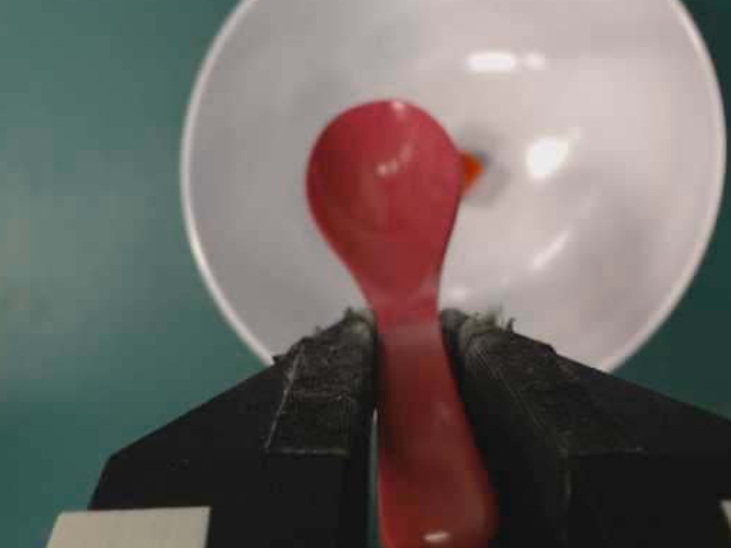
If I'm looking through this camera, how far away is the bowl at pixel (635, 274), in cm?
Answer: I'd say 26.8 cm.
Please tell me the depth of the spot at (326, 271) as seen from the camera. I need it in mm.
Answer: Somewhere near 316 mm.
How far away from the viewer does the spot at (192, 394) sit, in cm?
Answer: It's 34.7 cm away.
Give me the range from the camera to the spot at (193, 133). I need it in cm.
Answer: 29.3 cm, roughly.
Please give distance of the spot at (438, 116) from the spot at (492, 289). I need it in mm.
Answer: Just about 64 mm.
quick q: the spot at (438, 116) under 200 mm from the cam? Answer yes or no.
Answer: No
